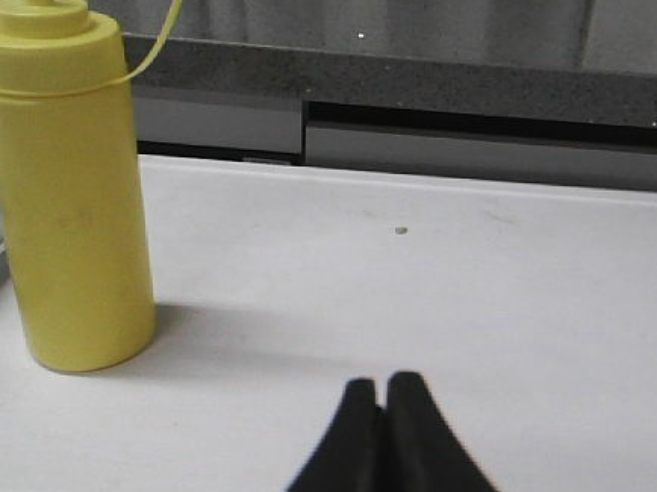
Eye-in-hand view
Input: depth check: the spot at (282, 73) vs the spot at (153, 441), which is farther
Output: spot at (282, 73)
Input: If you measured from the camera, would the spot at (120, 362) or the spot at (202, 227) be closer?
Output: spot at (120, 362)
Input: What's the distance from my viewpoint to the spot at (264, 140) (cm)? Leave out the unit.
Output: 60.2
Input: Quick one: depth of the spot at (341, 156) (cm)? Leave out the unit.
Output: 59.8
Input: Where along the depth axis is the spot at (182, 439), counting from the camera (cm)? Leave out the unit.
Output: 34.1
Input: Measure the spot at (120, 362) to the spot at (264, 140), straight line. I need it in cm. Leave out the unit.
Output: 26.7
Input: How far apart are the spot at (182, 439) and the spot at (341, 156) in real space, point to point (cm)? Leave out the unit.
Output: 31.1
